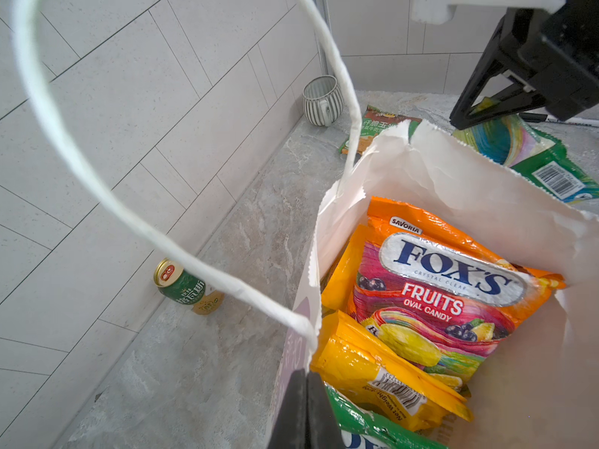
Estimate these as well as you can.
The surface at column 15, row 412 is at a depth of 0.380 meters.
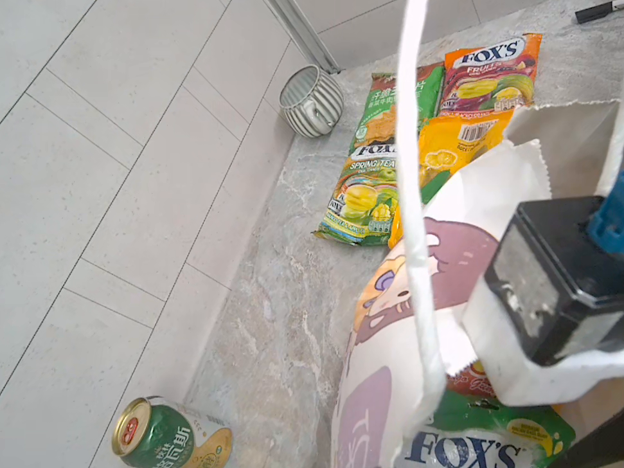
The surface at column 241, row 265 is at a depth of 0.705 meters.
